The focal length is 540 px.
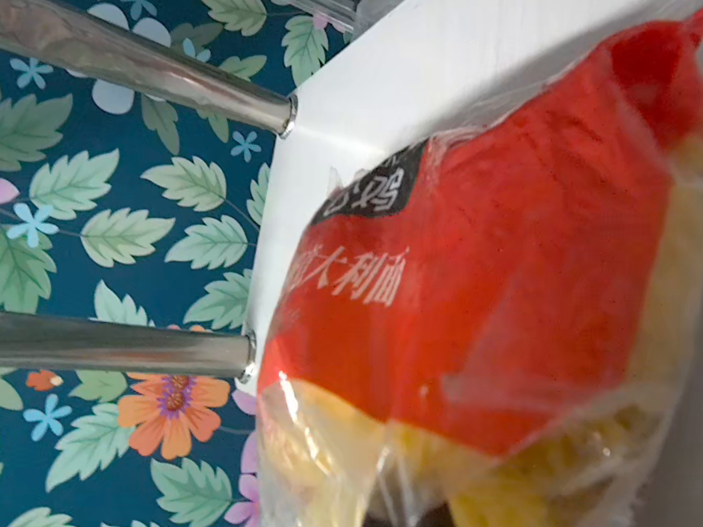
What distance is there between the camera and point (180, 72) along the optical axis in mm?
344

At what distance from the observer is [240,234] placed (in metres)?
0.529

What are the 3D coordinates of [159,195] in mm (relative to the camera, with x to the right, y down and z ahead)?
(-167, -61, 496)

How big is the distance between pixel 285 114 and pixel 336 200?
0.812 ft

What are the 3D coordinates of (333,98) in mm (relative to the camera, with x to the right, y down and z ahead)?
(-8, -96, 320)

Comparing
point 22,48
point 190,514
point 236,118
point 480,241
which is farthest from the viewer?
point 190,514

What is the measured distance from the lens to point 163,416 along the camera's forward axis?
50.5 cm

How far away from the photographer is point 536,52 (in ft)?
0.558

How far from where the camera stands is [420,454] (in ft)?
0.291

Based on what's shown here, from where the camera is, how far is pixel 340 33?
563 mm

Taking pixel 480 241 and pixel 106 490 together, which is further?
pixel 106 490

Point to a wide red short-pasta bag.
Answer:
(499,292)

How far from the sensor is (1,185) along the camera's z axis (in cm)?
44.3

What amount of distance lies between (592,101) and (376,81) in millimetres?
183

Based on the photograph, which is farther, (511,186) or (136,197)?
(136,197)

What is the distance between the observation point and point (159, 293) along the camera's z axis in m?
0.501

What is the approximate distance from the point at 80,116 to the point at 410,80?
33.7 cm

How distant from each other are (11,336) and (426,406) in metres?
0.284
